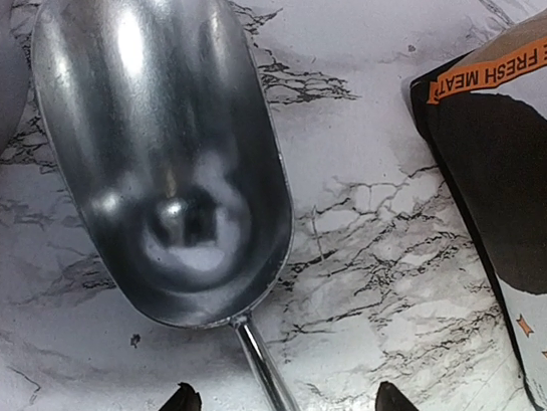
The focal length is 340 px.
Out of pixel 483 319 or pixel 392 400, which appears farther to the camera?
pixel 483 319

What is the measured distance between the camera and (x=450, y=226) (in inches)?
6.34

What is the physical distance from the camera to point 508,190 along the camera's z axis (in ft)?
0.367

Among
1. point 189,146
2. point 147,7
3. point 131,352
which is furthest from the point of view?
point 131,352

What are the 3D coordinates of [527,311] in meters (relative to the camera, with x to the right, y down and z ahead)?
(0.117, 0.047, 0.120)

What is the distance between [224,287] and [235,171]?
1.45 inches

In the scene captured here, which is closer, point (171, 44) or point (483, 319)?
point (171, 44)

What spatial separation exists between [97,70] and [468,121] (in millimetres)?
139

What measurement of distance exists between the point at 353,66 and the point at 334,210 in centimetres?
7.4

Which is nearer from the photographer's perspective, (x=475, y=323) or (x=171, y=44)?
(x=171, y=44)

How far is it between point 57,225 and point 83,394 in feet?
0.228

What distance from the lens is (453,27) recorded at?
183 mm

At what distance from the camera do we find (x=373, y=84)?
158 mm

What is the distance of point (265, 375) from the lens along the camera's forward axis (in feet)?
0.412

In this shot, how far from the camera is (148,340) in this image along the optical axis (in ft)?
0.391

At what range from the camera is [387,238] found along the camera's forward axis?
0.150 meters

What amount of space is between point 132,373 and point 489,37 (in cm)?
29.7

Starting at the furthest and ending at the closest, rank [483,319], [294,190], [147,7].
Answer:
[483,319] → [294,190] → [147,7]

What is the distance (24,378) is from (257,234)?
0.386 ft

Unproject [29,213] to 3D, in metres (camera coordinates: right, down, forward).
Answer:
(-0.098, 0.002, 0.113)

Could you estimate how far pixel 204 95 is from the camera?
0.086 m

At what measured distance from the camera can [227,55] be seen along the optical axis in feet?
0.275

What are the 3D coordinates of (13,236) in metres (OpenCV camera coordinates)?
(-0.106, 0.011, 0.110)
